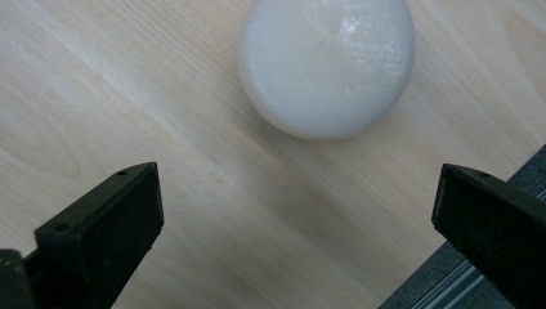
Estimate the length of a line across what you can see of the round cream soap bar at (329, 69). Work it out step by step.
Physical size: about 6.0 cm
Endpoints: (240, 69), (410, 69)
Size in the image = 410 - 240 = 170 px
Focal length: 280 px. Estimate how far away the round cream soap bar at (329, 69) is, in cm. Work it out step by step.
Distance from the camera = focal length * physical size / size in the image = 280 * 6.0 / 170 = 9.9 cm
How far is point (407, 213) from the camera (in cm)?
14.5
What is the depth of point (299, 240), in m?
0.149
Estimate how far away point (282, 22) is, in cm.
9.6
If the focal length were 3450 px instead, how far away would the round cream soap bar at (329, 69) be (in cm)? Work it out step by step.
Distance from the camera = focal length * physical size / size in the image = 3450 * 6.0 / 170 = 121.8 cm
